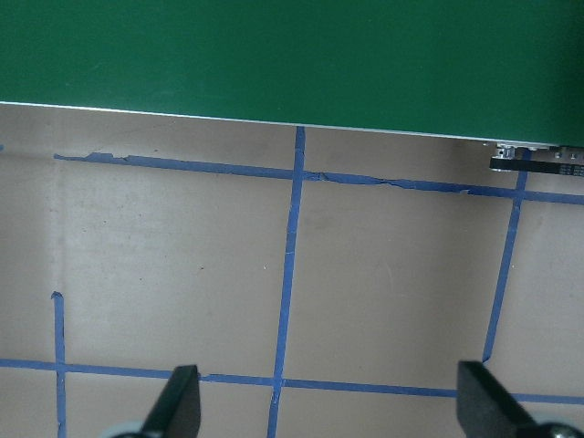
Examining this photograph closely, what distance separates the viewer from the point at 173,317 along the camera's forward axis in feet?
1.549

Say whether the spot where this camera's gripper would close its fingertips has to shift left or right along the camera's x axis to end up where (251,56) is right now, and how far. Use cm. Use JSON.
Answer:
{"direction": "left", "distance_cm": 4.7}

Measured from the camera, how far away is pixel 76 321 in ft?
1.541

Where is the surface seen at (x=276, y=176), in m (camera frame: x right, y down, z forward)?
(-0.019, -0.045, 0.444)

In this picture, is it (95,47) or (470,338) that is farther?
(470,338)

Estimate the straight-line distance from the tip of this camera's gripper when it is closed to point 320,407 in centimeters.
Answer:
37.6

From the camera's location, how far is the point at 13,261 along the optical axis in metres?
0.455

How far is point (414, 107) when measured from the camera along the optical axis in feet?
1.188

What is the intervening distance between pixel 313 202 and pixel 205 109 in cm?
15.3

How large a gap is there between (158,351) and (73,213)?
7.02 inches

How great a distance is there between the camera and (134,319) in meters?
0.471

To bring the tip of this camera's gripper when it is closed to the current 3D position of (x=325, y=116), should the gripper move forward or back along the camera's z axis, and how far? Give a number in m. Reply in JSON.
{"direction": "forward", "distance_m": 0.200}

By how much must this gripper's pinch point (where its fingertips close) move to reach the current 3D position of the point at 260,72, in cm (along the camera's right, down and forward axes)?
(-4.0, -18.0, 19.4)

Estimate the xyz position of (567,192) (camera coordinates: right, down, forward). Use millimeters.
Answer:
(294, -29, 456)

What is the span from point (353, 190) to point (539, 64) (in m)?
0.199

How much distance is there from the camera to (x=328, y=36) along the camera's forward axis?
1.154 feet

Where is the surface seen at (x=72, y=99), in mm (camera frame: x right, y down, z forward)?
(-184, -99, 351)

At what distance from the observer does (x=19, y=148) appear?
0.431m

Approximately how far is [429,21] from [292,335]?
0.342 metres

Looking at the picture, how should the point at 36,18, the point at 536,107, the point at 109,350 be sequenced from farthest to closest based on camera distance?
the point at 109,350 → the point at 536,107 → the point at 36,18

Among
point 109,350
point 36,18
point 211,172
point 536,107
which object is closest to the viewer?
point 36,18

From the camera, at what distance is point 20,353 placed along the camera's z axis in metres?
0.475

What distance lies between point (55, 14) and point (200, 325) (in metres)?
0.327

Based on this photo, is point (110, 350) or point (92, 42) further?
point (110, 350)

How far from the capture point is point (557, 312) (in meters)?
0.483

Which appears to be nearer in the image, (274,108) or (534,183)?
(274,108)

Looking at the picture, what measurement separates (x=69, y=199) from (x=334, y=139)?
28.3 centimetres
